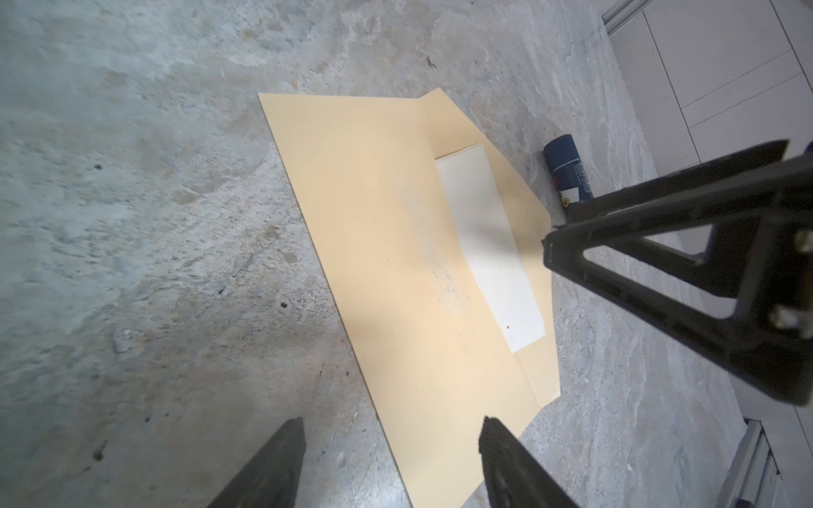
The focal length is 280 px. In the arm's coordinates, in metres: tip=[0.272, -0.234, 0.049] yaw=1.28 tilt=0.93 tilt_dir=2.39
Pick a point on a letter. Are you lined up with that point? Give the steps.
Letter: at (488, 246)
Spot straight below the gripper: (343, 420)
Offset right in the picture ~ 0.105 m
Offset up in the picture ~ 0.100 m
Picture right, in the arm's axes = (cos(yaw), sin(yaw)) = (cos(1.28), sin(1.28)) = (0.287, 0.958)
Picture up, in the arm's axes = (-sin(yaw), cos(yaw)) = (-0.958, 0.287)
Move = offset right * picture right + offset up * picture up = 0.105 * (0.287, 0.958) + 0.100 * (-0.958, 0.287) = (-0.066, 0.129) m
Goal = tip + move = (0.272, -0.234) + (-0.066, 0.129) = (0.206, -0.105) m
Length of the move = sqrt((-0.066)**2 + 0.129**2) = 0.145 m
Lined up (within 0.02 m)? 0.145 >= 0.02, so no
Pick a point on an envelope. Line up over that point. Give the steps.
Envelope: at (386, 246)
Spot straight below the gripper: (343, 420)
Offset right in the picture ~ 0.019 m
Offset up in the picture ~ 0.082 m
Picture right, in the arm's axes = (cos(yaw), sin(yaw)) = (cos(1.28), sin(1.28)) = (0.287, 0.958)
Picture up, in the arm's axes = (-sin(yaw), cos(yaw)) = (-0.958, 0.287)
Move = offset right * picture right + offset up * picture up = 0.019 * (0.287, 0.958) + 0.082 * (-0.958, 0.287) = (-0.073, 0.042) m
Goal = tip + move = (0.272, -0.234) + (-0.073, 0.042) = (0.199, -0.192) m
Length of the move = sqrt((-0.073)**2 + 0.042**2) = 0.084 m
Lined up to begin with (within 0.02 m)? 0.084 >= 0.02, so no
